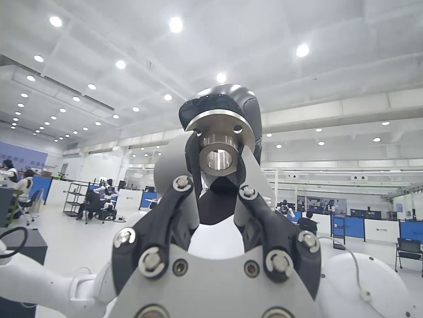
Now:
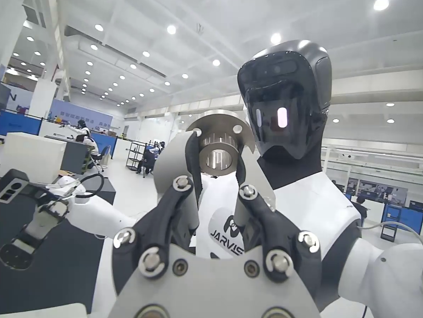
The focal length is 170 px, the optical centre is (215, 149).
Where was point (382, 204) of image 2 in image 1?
[328, 216]
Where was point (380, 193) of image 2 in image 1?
[325, 206]
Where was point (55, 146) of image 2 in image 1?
out of view
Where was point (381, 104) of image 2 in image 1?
[311, 130]
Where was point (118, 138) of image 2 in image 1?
[53, 179]
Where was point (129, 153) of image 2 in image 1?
[67, 196]
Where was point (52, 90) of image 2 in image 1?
out of view
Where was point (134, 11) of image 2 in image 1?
[80, 45]
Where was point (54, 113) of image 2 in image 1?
out of view
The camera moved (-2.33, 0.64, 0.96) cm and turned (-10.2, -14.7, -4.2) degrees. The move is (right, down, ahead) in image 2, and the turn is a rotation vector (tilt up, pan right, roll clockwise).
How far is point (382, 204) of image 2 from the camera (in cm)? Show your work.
In image 1: (328, 216)
Lens distortion: too large to triangulate
Depth: about 543.6 cm
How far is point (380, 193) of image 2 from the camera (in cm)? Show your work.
In image 1: (325, 206)
Lens distortion: too large to triangulate
Depth: about 600.7 cm
